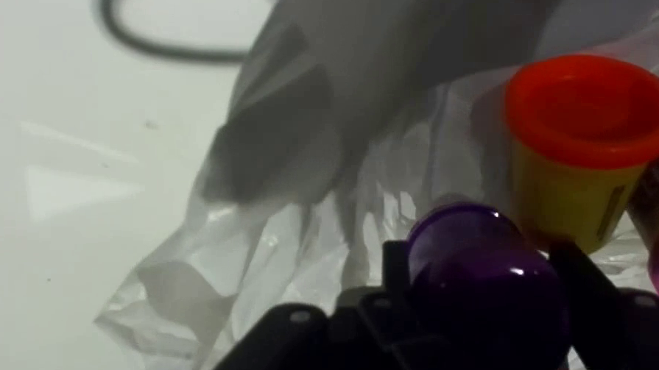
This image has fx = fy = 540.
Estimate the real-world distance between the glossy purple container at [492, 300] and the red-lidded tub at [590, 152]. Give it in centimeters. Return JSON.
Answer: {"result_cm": 4.8}
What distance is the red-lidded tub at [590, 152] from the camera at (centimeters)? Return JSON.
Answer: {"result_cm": 13.9}
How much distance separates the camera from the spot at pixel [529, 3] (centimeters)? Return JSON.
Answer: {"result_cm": 16.6}
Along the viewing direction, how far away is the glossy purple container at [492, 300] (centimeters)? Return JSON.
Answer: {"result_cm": 13.5}
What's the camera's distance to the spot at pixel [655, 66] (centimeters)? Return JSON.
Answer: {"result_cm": 16.9}
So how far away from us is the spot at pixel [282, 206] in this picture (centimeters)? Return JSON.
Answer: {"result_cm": 20.2}
